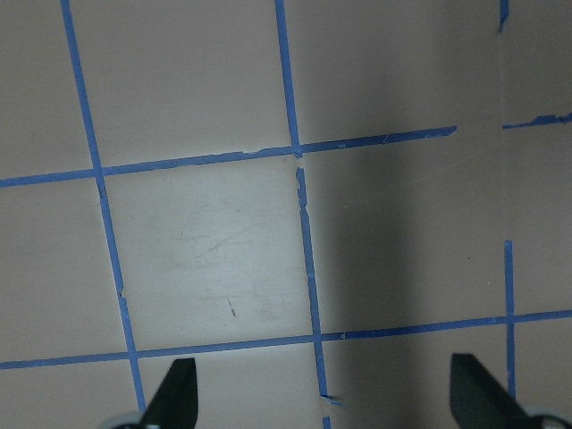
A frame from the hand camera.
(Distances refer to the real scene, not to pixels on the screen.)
The spot at pixel x=389, y=76 and the spot at pixel x=44, y=97 are 40 centimetres apart.
In this image, the depth of the spot at pixel x=325, y=33 is roughly 46 centimetres.
The Euclidean distance from the spot at pixel x=106, y=130 to the spot at pixel x=458, y=162 measures 41 centimetres.
A straight line from the spot at pixel x=140, y=191 to the spot at pixel x=88, y=149 would be 8 centimetres long.
The distance between the lens and the spot at pixel x=140, y=191 is 50 centimetres.
